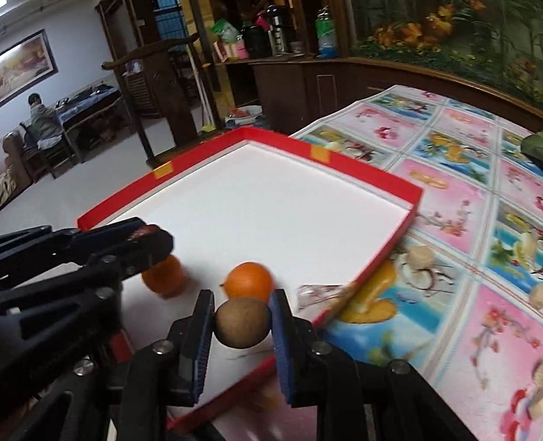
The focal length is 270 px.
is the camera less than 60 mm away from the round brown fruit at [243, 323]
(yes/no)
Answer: no
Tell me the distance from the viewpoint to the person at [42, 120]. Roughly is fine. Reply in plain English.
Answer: The camera is 2304 mm from the person at [42, 120].
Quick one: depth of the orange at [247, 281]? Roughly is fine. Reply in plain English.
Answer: About 154 mm.
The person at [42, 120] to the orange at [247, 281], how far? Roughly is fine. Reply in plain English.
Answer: 3877 mm
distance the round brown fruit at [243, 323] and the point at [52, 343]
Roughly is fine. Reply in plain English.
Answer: My estimate is 73 mm.
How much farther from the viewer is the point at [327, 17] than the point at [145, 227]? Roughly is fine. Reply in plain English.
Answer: The point at [327, 17] sits 972 mm further back.
